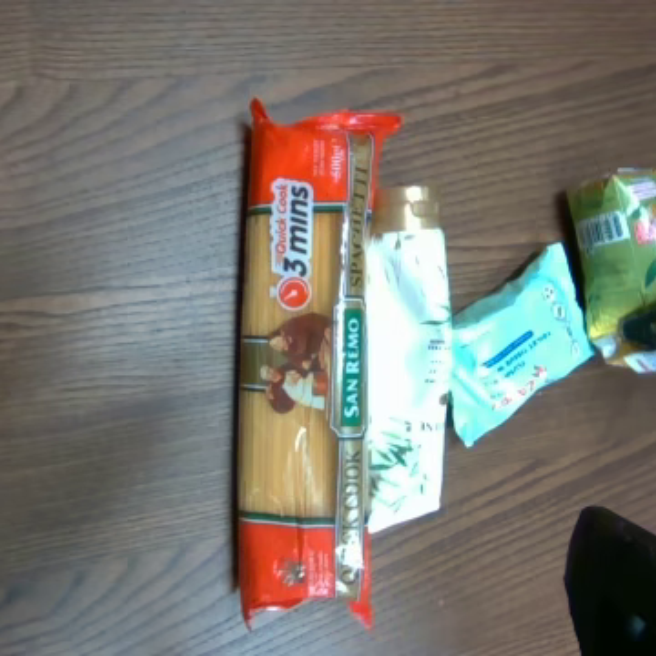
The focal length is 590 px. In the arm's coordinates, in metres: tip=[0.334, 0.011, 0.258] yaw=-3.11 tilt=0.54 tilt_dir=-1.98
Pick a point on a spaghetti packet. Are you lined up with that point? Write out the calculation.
Spaghetti packet: at (303, 467)
Spot straight below the gripper: (134, 395)
Error right in the image ≈ 0.093 m
Error up in the image ≈ -0.039 m
Image right, in the arm's axes = (cos(yaw), sin(yaw)) = (cos(-3.11), sin(-3.11)) = (-1.000, -0.032)
Image up, in the arm's axes = (-sin(yaw), cos(yaw)) = (0.032, -1.000)
Move = error right × image right + error up × image up = 0.093 × (-1.000, -0.032) + (-0.039) × (0.032, -1.000) = (-0.094, 0.036) m
New position = tip + move = (0.334, 0.011) + (-0.094, 0.036) = (0.240, 0.047) m
Distance to move = √((-0.094)² + 0.036²) = 0.101 m
Lined up (within 0.02 m)? 0.101 ≥ 0.02, so no
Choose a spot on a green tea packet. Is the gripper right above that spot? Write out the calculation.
Green tea packet: at (631, 239)
Spot straight below the gripper: (134, 395)
Error right in the image ≈ 0.316 m
Error up in the image ≈ 0.102 m
Image right, in the arm's axes = (cos(yaw), sin(yaw)) = (cos(-3.11), sin(-3.11)) = (-1.000, -0.032)
Image up, in the arm's axes = (-sin(yaw), cos(yaw)) = (0.032, -1.000)
Move = error right × image right + error up × image up = 0.316 × (-1.000, -0.032) + 0.102 × (0.032, -1.000) = (-0.313, -0.112) m
New position = tip + move = (0.334, 0.011) + (-0.313, -0.112) = (0.021, -0.101) m
Distance to move = √((-0.313)² + (-0.112)²) = 0.332 m
Lined up (within 0.02 m)? 0.332 ≥ 0.02, so no
